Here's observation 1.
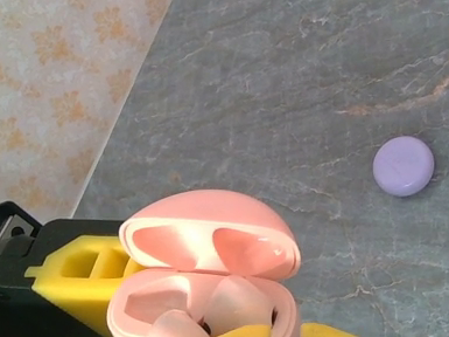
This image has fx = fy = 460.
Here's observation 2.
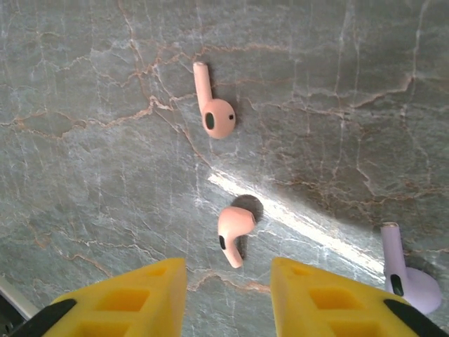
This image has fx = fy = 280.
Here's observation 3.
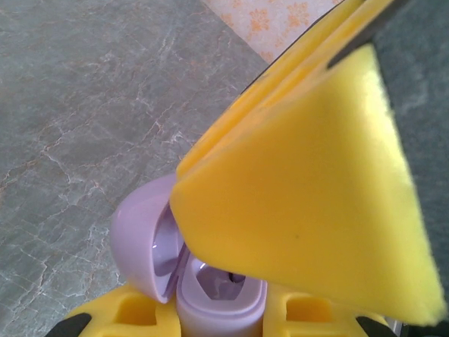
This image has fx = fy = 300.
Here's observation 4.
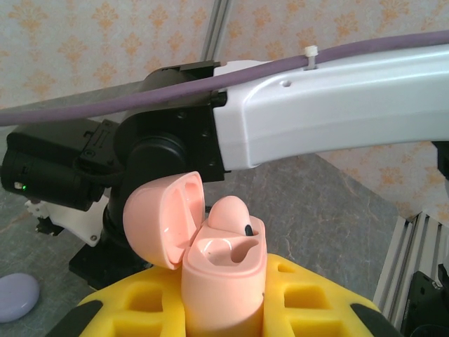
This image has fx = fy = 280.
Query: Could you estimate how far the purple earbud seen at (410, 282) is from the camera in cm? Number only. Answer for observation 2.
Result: 9.4
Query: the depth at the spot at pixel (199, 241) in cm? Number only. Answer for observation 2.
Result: 14.5
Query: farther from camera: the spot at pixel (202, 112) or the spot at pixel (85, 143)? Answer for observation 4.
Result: spot at pixel (85, 143)
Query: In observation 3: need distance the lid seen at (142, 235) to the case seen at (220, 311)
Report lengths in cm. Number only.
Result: 2.2
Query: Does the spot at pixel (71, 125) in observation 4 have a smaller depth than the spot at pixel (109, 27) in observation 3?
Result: yep
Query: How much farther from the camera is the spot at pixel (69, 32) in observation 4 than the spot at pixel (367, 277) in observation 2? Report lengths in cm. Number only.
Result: 42.6
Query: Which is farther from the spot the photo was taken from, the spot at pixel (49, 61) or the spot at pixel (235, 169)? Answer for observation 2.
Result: spot at pixel (49, 61)
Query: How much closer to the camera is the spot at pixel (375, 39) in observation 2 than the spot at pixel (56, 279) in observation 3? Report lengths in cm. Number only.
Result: 14.7
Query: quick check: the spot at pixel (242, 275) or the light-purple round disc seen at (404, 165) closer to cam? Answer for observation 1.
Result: spot at pixel (242, 275)
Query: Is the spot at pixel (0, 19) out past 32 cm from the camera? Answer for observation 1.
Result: yep
